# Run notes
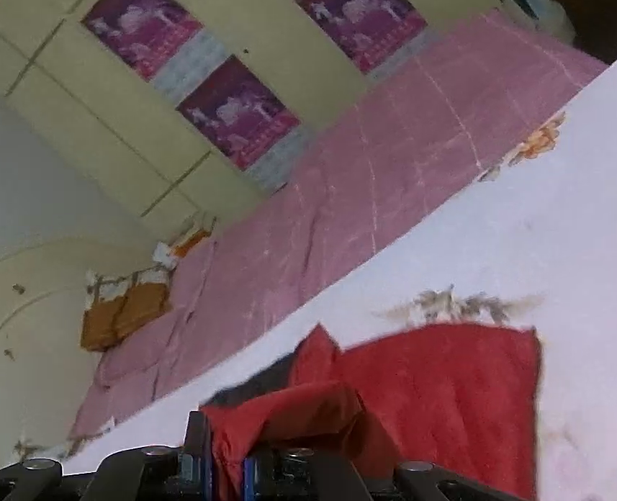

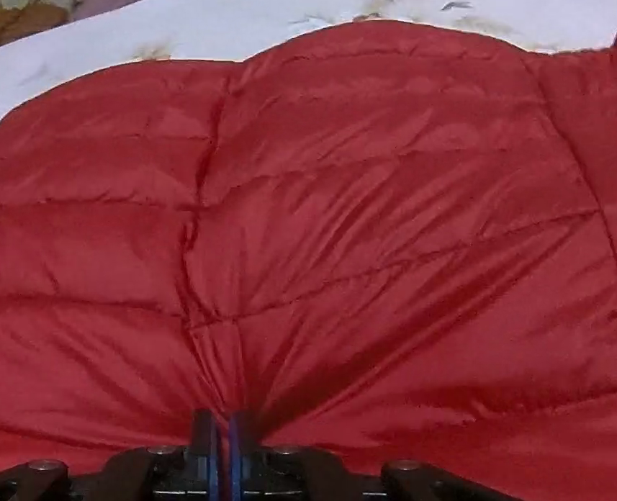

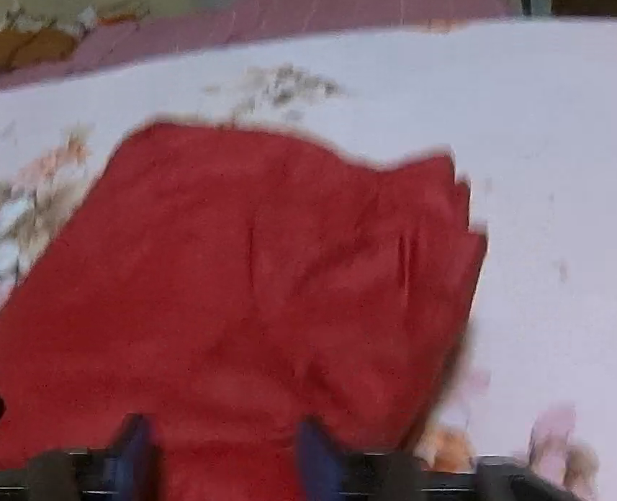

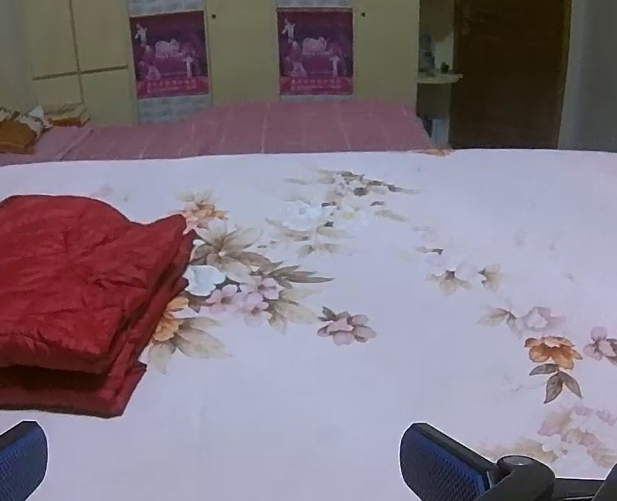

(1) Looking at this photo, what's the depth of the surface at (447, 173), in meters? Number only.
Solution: 0.90
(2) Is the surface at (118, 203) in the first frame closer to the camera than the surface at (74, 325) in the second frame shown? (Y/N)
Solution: N
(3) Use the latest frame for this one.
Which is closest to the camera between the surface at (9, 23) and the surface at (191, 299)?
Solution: surface at (191, 299)
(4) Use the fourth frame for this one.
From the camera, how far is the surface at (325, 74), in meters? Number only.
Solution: 2.73
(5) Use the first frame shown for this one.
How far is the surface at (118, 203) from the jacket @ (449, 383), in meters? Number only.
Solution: 2.55
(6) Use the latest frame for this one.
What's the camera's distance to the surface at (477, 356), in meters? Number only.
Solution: 0.47
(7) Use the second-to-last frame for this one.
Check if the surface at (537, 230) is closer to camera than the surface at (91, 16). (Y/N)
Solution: Y
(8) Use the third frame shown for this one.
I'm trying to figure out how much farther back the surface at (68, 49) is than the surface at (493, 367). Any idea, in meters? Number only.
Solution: 1.56
